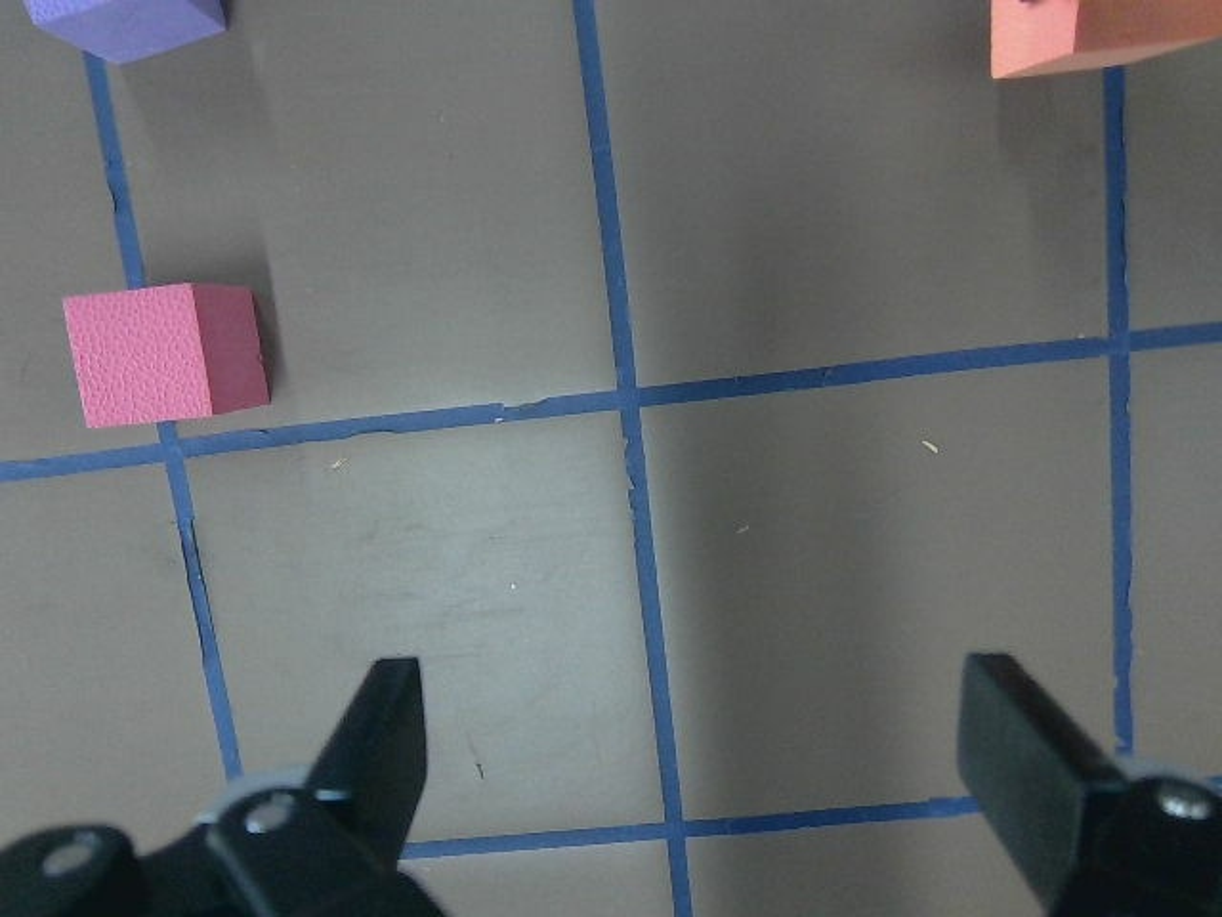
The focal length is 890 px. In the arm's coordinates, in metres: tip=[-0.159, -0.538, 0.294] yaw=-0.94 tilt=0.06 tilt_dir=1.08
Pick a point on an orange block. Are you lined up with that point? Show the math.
Orange block: pixel (1041, 37)
Where the gripper would land: (679, 445)
Offset right in the picture ≈ 0.144 m
Offset up in the picture ≈ 0.172 m
Picture right, in the arm's axes = (cos(yaw), sin(yaw)) = (cos(-0.94), sin(-0.94)) = (0.590, -0.808)
Picture up, in the arm's axes = (-sin(yaw), cos(yaw)) = (0.808, 0.590)
Move = offset right × picture right + offset up × picture up = 0.144 × (0.590, -0.808) + 0.172 × (0.808, 0.590) = (0.224, -0.015) m
New position = tip + move = (-0.159, -0.538) + (0.224, -0.015) = (0.065, -0.553) m
Distance to move = √(0.224² + (-0.015)²) = 0.225 m
Lined up (within 0.02 m)? 0.225 ≥ 0.02, so no
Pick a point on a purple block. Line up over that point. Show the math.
Purple block: pixel (117, 29)
Where the gripper would land: (679, 445)
Offset right in the picture ≈ -0.247 m
Offset up in the picture ≈ 0.193 m
Picture right, in the arm's axes = (cos(yaw), sin(yaw)) = (cos(-0.94), sin(-0.94)) = (0.590, -0.808)
Picture up, in the arm's axes = (-sin(yaw), cos(yaw)) = (0.808, 0.590)
Move = offset right × picture right + offset up × picture up = -0.247 × (0.590, -0.808) + 0.193 × (0.808, 0.590) = (0.010, 0.313) m
New position = tip + move = (-0.159, -0.538) + (0.010, 0.313) = (-0.149, -0.225) m
Distance to move = √(0.010² + 0.313²) = 0.313 m
Lined up before moving (within 0.02 m)? 0.313 ≥ 0.02, so no
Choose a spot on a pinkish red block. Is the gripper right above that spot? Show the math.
Pinkish red block: pixel (159, 352)
Where the gripper would land: (679, 445)
Offset right in the picture ≈ -0.229 m
Offset up in the picture ≈ 0.051 m
Picture right, in the arm's axes = (cos(yaw), sin(yaw)) = (cos(-0.94), sin(-0.94)) = (0.590, -0.808)
Picture up, in the arm's axes = (-sin(yaw), cos(yaw)) = (0.808, 0.590)
Move = offset right × picture right + offset up × picture up = -0.229 × (0.590, -0.808) + 0.051 × (0.808, 0.590) = (-0.094, 0.215) m
New position = tip + move = (-0.159, -0.538) + (-0.094, 0.215) = (-0.253, -0.323) m
Distance to move = √((-0.094)² + 0.215²) = 0.235 m
Lined up (within 0.02 m)? 0.235 ≥ 0.02, so no
